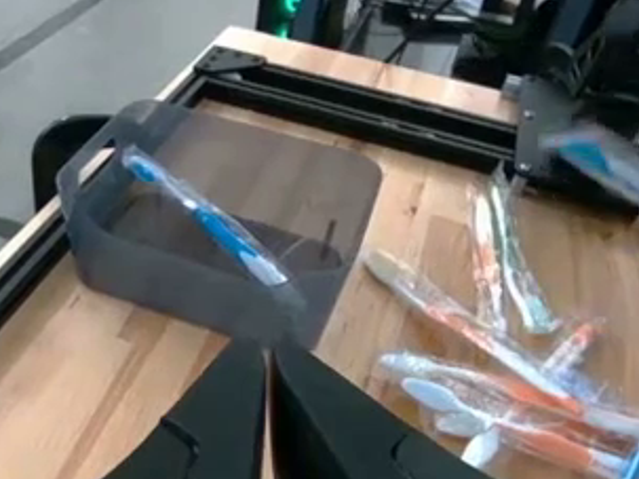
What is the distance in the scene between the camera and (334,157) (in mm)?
511

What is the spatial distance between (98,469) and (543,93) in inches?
23.65

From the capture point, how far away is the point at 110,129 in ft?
1.602

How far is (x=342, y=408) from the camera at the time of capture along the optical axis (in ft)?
0.266

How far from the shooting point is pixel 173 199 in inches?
19.67

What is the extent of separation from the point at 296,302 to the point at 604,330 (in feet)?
0.799

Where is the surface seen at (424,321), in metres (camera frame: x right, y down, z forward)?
(0.072, 0.058, 0.500)

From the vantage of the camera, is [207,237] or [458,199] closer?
[207,237]

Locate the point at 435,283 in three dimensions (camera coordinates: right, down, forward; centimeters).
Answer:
(8.4, 3.4, 53.5)

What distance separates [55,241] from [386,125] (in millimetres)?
350

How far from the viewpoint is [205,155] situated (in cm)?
53.7

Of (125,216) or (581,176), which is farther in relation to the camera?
(581,176)

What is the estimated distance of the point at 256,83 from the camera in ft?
2.379

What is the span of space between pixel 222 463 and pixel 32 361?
1.234ft

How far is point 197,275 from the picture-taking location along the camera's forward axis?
0.422m

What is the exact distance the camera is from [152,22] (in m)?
2.998

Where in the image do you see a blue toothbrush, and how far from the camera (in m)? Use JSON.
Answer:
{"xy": [226, 241], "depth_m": 0.484}
